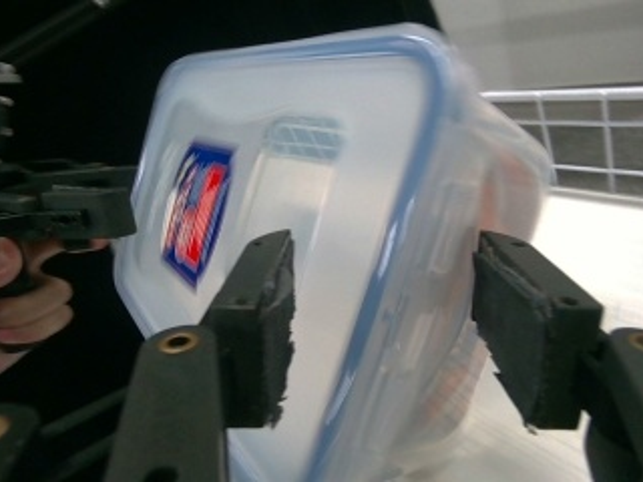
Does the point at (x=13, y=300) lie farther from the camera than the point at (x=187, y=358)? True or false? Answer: true
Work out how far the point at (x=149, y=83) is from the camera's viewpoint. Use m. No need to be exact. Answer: It's roughly 1.16 m from the lens.
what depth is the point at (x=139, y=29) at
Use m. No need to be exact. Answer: Its depth is about 1.10 m.
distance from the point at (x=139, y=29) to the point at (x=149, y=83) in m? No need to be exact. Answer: Around 0.13 m.
